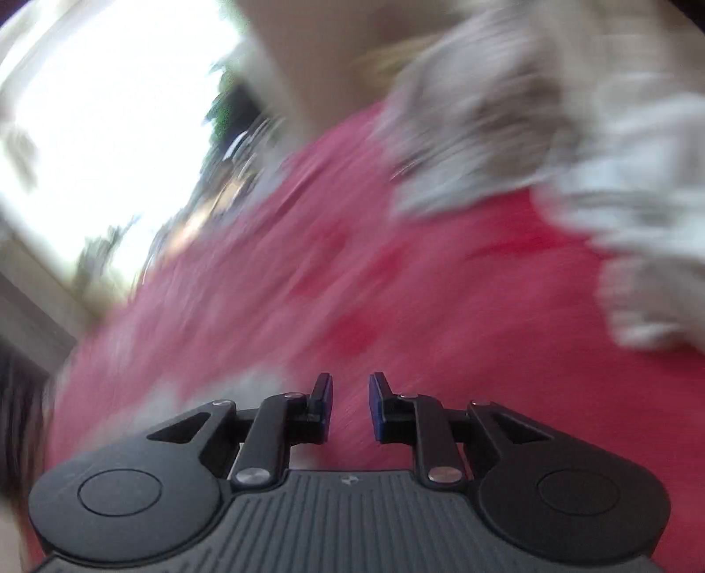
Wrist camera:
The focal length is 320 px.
[request] Work out whether the blanket near (353, 287) or the surface at (322, 66) is the more distant one.
[reply] The surface at (322, 66) is farther.
[request] From where this photo was taken, how far away is the surface at (144, 349)? No need to be exact.
[reply] I'd estimate 36 cm.
[request] which one closer to camera, the surface at (140, 388) or the surface at (172, 282)?
[reply] Closer: the surface at (140, 388)
[request] Out of the surface at (112, 128) and the surface at (532, 343), which is closer in?
[reply] The closer one is the surface at (532, 343).
[request] Could you tell me how far apart the blanket near (353, 287) and the surface at (140, 388) really are? No need to be exact.
[reply] Best guess: 27 cm.
